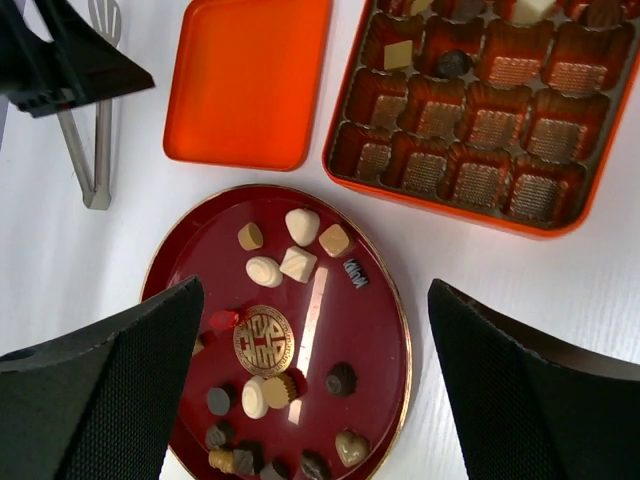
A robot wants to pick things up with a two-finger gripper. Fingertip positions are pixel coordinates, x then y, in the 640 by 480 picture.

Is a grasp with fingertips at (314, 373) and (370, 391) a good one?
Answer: Yes

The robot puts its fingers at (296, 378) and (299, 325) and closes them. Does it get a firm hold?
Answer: No

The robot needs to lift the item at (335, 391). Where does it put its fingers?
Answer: [[341, 340], [341, 417]]

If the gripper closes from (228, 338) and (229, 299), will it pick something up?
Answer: Yes

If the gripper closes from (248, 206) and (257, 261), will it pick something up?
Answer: No

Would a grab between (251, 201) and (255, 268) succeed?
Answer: No

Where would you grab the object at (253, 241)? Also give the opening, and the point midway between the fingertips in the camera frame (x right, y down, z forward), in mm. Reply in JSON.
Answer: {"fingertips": [[238, 246], [270, 230]], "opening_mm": 41, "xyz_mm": [-66, -1, 388]}

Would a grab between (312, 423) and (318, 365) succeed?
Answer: No

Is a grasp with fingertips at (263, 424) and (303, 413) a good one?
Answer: No

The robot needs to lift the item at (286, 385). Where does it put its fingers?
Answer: [[267, 365], [304, 410]]

